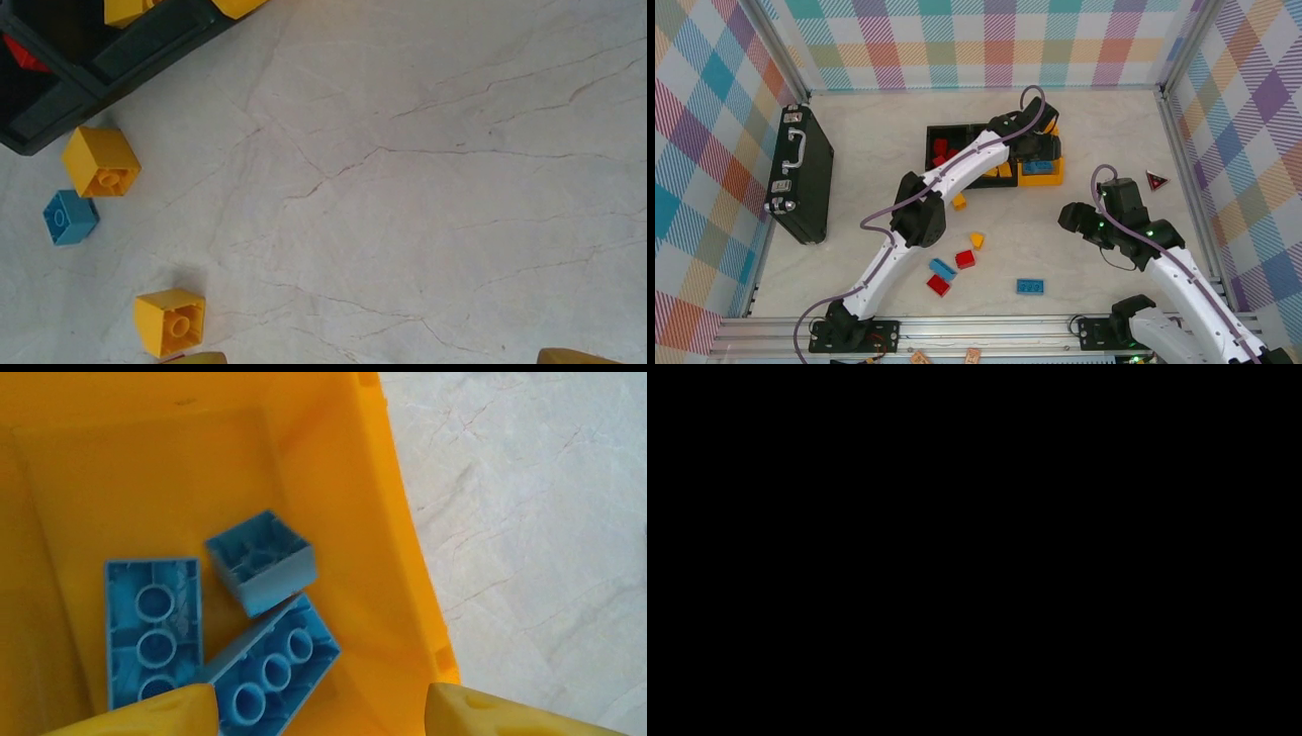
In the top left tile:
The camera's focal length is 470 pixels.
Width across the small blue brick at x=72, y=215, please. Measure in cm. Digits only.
4.1

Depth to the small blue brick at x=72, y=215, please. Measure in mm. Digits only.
348

